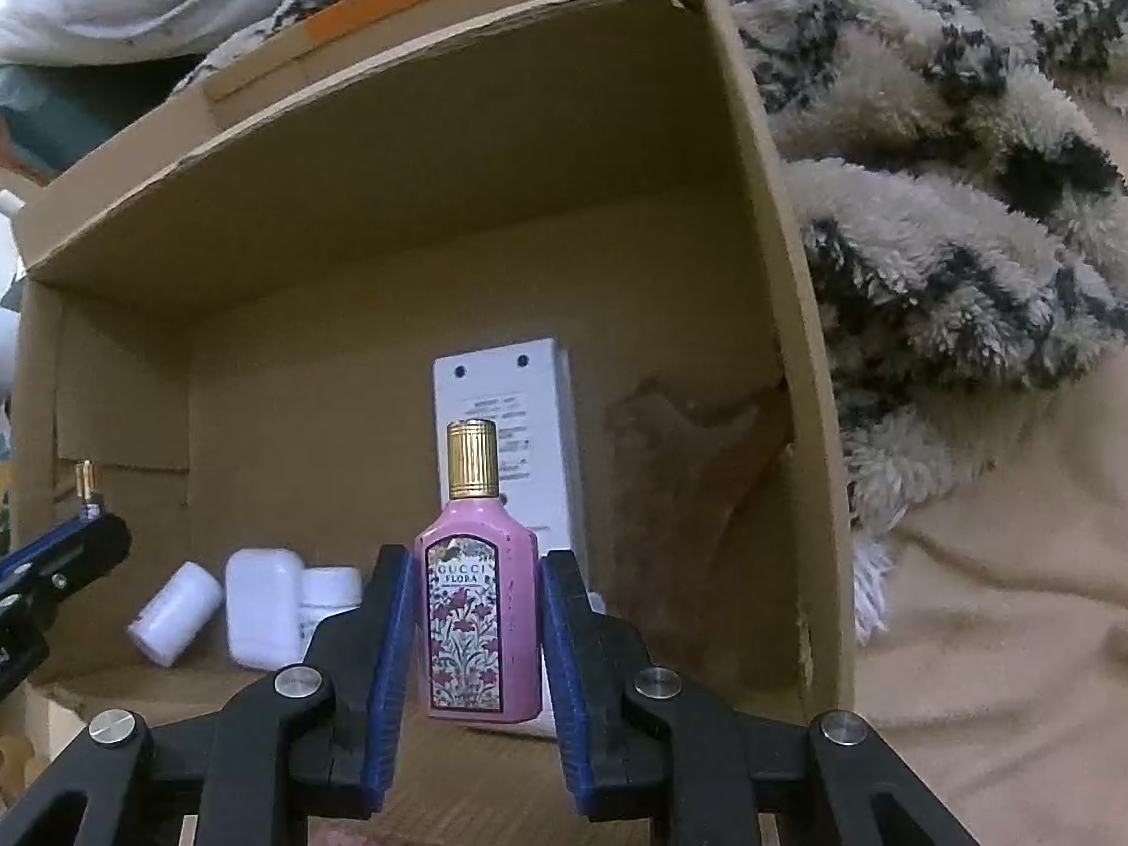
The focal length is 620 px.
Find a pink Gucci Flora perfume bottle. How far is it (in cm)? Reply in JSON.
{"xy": [479, 618], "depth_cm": 11.2}
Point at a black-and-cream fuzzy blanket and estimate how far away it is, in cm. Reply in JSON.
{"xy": [933, 117], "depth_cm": 14.4}
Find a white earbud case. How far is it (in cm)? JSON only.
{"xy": [261, 603], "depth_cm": 24.0}
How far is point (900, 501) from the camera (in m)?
0.158
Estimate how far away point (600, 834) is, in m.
0.108
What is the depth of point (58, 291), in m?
0.234
